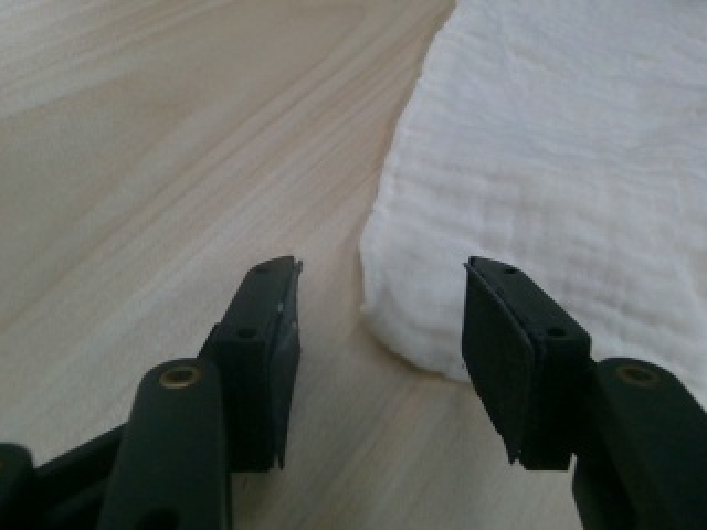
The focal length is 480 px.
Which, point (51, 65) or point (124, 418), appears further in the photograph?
point (51, 65)

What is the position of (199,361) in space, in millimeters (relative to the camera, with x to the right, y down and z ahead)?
(-22, 14, 68)

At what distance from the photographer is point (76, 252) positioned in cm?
10.7

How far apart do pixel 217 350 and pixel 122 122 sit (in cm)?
8.7

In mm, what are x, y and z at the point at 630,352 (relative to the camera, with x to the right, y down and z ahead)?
(78, 25, 138)

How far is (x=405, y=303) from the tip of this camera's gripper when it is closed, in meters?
0.014

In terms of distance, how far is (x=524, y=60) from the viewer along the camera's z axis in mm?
180

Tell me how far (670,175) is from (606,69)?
51mm

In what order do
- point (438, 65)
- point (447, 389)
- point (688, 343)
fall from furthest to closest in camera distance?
point (438, 65), point (688, 343), point (447, 389)

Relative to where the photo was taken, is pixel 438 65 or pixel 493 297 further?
pixel 438 65

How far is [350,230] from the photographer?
0.426ft

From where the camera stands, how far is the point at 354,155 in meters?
0.141

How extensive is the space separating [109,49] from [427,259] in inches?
4.26

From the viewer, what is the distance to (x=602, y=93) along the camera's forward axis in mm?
185

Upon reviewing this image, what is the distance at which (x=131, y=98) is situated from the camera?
12.9 centimetres

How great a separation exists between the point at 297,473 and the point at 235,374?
4.4 centimetres

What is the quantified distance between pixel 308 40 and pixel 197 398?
0.133 metres

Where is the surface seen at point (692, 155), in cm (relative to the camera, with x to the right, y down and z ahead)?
(12.7, -4.1, 18.4)

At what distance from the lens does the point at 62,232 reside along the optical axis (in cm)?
10.8

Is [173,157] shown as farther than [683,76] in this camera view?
No

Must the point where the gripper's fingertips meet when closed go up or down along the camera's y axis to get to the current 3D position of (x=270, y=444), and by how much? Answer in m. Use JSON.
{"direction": "down", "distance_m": 0.019}

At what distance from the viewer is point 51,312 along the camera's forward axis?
0.101 metres

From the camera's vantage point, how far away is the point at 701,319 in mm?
150

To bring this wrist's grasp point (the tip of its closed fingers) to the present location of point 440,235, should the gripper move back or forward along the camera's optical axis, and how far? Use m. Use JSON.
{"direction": "forward", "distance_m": 0.022}

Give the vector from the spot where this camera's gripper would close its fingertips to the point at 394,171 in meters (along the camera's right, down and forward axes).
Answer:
(0.006, -0.035, 0.028)

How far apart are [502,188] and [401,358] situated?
0.065 m

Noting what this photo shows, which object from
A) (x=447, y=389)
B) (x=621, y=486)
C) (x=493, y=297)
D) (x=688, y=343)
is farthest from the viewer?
(x=688, y=343)
